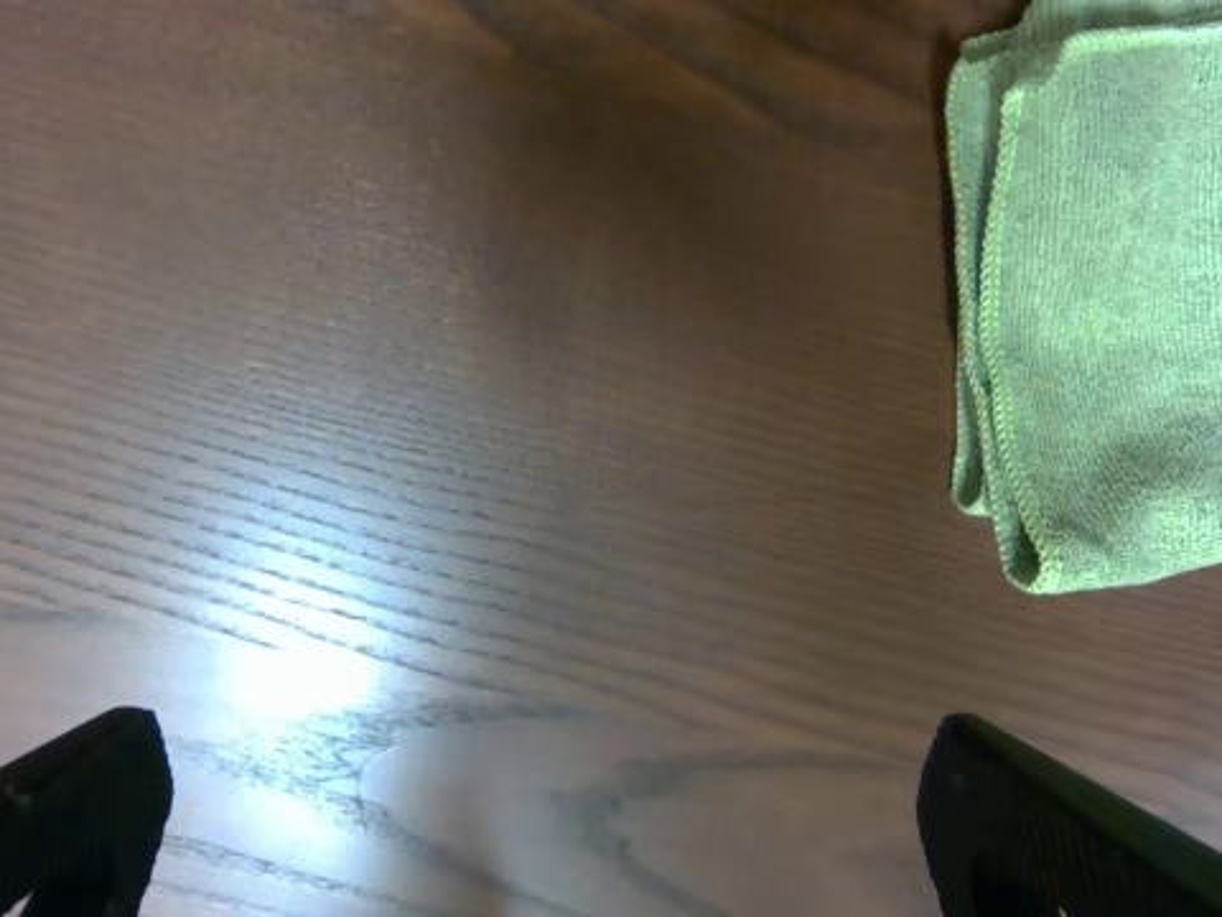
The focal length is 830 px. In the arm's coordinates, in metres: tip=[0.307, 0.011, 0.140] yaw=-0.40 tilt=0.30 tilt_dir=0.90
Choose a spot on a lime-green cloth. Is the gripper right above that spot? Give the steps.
Lime-green cloth: pixel (1149, 113)
Where the gripper would land: (489, 488)
Offset right in the image ~ 0.180 m
Offset up in the image ~ 0.108 m
Image right, in the arm's axes = (cos(yaw), sin(yaw)) = (cos(-0.40), sin(-0.40)) = (0.921, -0.389)
Image up, in the arm's axes = (-sin(yaw), cos(yaw)) = (0.389, 0.921)
Move = offset right * image right + offset up * image up = 0.180 * (0.921, -0.389) + 0.108 * (0.389, 0.921) = (0.208, 0.029) m
New position = tip + move = (0.307, 0.011) + (0.208, 0.029) = (0.515, 0.040) m
Distance to move = sqrt(0.208**2 + 0.029**2) = 0.210 m
Lined up (within 0.02 m)? 0.210 >= 0.02, so no
